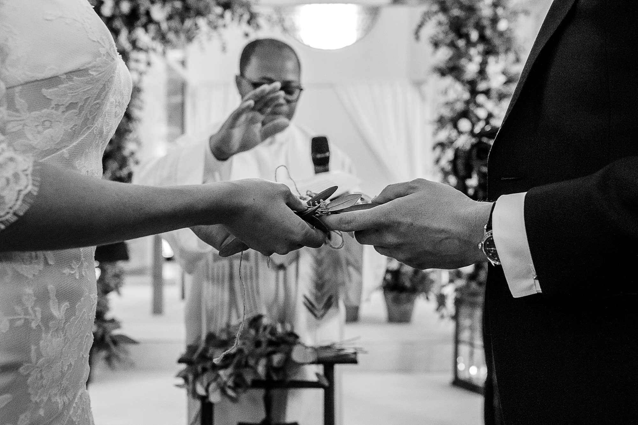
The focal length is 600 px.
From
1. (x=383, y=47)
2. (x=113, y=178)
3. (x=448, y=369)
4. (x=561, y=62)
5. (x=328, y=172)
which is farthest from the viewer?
(x=383, y=47)

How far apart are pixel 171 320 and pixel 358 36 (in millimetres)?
3325

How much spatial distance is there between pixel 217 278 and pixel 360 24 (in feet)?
12.7

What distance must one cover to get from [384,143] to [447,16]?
4467mm

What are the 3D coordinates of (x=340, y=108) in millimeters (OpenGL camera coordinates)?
(322, 1531, -8828)

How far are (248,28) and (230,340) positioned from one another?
6.29 m

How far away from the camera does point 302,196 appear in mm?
1562

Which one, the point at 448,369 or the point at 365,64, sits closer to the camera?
the point at 448,369

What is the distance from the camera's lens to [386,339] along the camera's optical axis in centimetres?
518

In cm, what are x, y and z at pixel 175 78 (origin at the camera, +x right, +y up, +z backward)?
(-203, 189, -850)

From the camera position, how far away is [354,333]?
5543 millimetres

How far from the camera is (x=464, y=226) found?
42.2 inches

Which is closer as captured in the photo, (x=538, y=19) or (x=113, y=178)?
(x=113, y=178)

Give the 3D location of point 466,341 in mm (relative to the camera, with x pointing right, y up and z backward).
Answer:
(1119, -975, -4551)

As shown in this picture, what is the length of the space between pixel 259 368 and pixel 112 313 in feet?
15.3

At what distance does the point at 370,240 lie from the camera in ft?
3.78

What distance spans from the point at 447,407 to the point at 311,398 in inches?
78.6

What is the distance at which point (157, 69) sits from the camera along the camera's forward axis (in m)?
7.36

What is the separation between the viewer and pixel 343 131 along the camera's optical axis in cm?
884

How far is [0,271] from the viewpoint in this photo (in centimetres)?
89

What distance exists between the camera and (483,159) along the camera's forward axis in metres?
2.65

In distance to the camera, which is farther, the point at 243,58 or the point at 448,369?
the point at 448,369

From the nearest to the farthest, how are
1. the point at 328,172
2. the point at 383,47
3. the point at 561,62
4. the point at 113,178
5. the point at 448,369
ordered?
the point at 561,62 → the point at 328,172 → the point at 113,178 → the point at 448,369 → the point at 383,47
